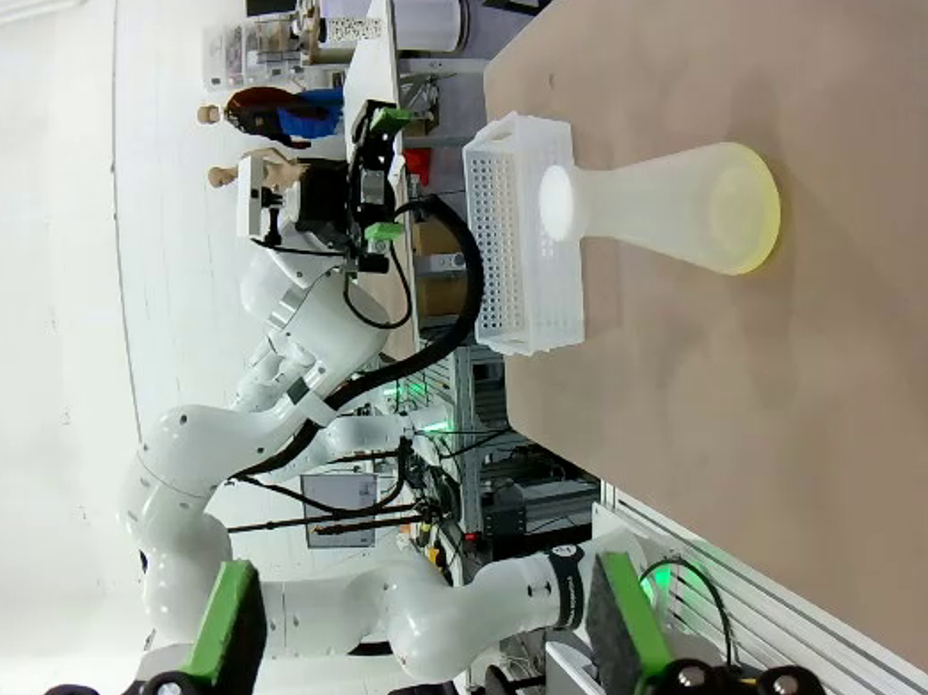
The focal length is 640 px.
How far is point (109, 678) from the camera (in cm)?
374.7
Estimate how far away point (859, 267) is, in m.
0.336
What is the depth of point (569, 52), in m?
0.668
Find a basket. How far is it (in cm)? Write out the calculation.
Position in the image: (532, 294)
Edges: (516, 114), (531, 352)
Size in the image = √((531 - 516)² + (352 - 114)²) = 238 px
True size ≈ 27.7 cm
Distance = focal length · true size / size in the image = 640 · 27.7 / 238 = 74.5 cm
